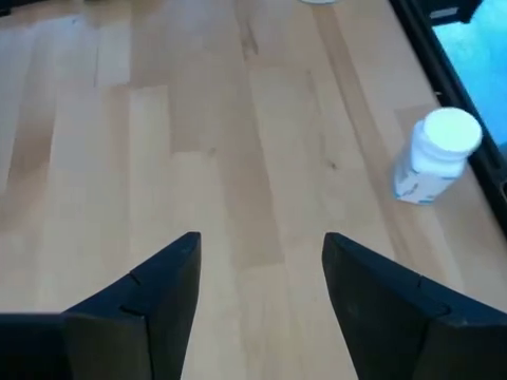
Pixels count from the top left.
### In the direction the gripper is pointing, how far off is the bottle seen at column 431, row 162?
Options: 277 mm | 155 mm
155 mm

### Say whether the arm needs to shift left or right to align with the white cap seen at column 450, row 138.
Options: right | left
right

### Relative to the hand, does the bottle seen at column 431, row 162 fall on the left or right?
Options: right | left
right

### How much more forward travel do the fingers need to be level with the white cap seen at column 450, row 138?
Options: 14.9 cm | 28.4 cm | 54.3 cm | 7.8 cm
14.9 cm

